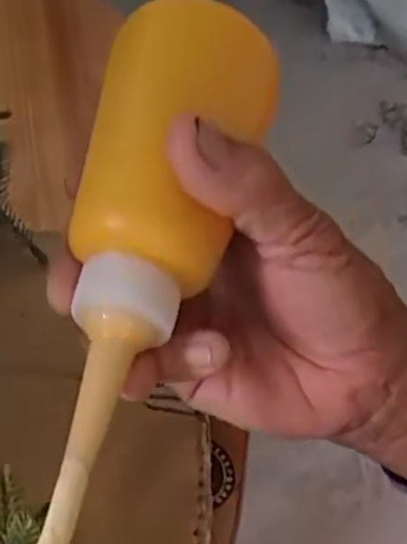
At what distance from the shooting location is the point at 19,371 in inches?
10.91

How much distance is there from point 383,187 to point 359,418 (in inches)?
52.39

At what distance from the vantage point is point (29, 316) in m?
0.298

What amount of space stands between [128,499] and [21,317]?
3.70 inches

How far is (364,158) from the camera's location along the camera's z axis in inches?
63.72

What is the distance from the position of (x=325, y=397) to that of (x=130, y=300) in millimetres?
82

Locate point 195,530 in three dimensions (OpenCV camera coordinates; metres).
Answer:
(-0.002, 0.086, 0.234)

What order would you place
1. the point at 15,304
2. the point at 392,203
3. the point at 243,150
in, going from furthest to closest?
the point at 392,203, the point at 15,304, the point at 243,150

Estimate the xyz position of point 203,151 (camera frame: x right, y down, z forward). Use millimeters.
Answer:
(0, -31, 197)

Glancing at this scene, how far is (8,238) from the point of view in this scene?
1.028 feet

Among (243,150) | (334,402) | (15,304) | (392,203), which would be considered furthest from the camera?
(392,203)

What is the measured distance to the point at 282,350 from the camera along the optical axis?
24.0 centimetres

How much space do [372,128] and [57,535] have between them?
64.51 inches

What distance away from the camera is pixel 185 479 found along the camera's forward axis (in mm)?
249

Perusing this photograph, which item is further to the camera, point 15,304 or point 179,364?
point 15,304

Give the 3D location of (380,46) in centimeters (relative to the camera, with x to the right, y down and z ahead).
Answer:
(41.7, -52.9, 185.7)

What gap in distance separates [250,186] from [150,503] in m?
0.114

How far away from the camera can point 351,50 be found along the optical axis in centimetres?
184.0

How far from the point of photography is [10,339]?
0.290 meters

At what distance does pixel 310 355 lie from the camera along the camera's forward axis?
23.5cm

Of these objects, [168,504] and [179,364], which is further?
[168,504]

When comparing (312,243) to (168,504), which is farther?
(168,504)
